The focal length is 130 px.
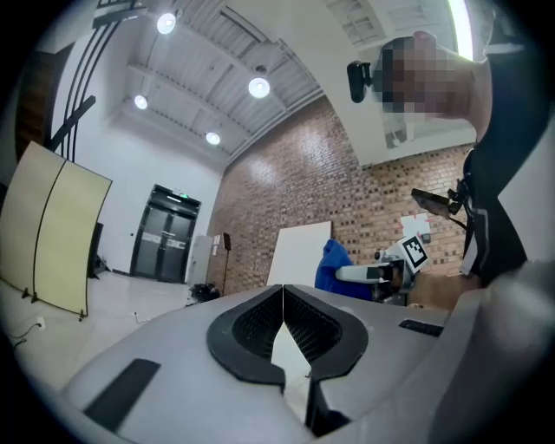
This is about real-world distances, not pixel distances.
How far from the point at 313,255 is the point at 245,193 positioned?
269.3 centimetres

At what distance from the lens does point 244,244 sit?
2.901m

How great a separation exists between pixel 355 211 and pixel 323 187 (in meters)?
0.636

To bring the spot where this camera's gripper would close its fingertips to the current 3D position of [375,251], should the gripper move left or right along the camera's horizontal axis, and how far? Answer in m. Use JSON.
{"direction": "right", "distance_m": 1.038}

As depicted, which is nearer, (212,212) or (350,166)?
(350,166)

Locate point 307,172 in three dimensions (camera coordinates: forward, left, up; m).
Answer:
(2.301, -0.479, 0.891)

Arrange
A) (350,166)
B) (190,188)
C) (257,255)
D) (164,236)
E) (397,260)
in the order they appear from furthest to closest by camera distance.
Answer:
(190,188), (164,236), (257,255), (350,166), (397,260)

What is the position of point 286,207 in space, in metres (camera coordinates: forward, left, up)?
(2.372, -0.099, 0.238)

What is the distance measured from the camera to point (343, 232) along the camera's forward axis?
156.9 cm

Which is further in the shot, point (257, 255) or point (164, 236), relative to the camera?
point (164, 236)

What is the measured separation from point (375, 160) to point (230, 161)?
5.909 m

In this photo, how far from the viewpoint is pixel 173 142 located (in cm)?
408.8

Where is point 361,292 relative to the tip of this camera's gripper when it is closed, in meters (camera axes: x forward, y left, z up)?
(0.082, -0.131, -0.072)

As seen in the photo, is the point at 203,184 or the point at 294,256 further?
the point at 203,184

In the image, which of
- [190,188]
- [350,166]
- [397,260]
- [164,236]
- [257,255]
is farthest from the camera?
[190,188]

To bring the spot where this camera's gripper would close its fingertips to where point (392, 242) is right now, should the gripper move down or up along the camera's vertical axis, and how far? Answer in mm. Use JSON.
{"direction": "down", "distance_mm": 179}

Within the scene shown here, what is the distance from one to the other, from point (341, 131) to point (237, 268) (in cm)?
355.3

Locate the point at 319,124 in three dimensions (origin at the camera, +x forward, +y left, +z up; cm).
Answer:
(250.6, -85.8, 216.3)

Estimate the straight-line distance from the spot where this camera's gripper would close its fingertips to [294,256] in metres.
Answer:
1.754

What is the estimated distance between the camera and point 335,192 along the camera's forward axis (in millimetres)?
1810

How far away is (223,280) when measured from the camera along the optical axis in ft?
10.096

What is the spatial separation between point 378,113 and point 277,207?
6.905ft

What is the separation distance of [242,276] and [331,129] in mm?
3525

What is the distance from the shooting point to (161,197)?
3.820 metres

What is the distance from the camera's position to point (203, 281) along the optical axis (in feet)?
12.226

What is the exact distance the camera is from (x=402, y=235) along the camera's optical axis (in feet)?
3.618

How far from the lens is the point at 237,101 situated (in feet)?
11.514
